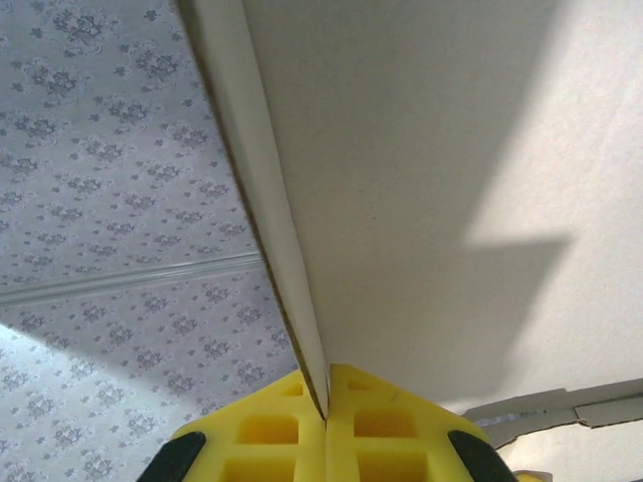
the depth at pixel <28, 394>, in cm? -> 72.7cm
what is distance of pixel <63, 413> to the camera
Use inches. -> 27.6in
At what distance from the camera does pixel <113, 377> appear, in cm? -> 73.1cm
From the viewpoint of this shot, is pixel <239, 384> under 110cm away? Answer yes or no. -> yes
